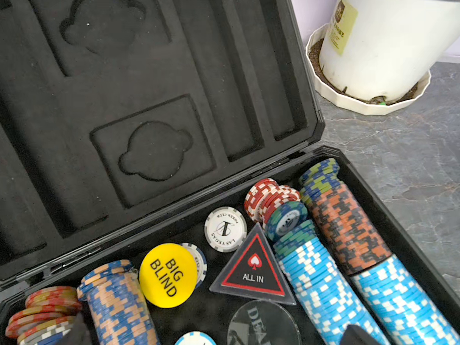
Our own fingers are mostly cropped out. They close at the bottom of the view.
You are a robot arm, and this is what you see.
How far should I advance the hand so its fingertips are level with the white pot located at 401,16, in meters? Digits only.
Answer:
0.236
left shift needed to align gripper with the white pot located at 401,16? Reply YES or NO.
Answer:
NO
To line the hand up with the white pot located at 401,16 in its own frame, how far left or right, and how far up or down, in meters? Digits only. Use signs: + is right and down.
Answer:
0.191, -0.124
